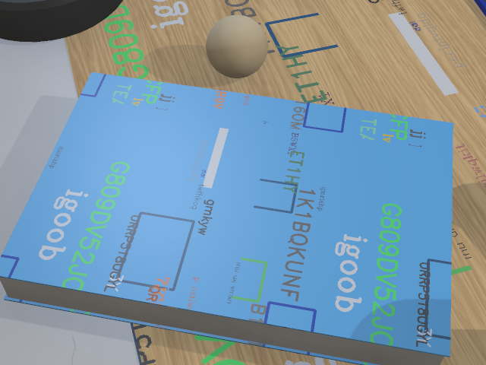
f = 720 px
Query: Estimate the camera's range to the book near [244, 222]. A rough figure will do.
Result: Maybe 39 centimeters.
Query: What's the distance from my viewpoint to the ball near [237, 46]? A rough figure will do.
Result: Approximately 47 centimeters.
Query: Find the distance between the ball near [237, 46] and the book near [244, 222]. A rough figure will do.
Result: Around 14 centimeters, point to point.
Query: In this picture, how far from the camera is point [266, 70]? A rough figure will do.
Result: About 51 centimeters from the camera.
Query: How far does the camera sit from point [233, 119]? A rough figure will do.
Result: 44 centimeters from the camera.
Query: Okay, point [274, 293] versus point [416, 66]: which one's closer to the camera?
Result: Point [274, 293] is nearer.
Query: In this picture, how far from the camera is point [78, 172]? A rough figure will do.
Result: Around 41 centimeters.
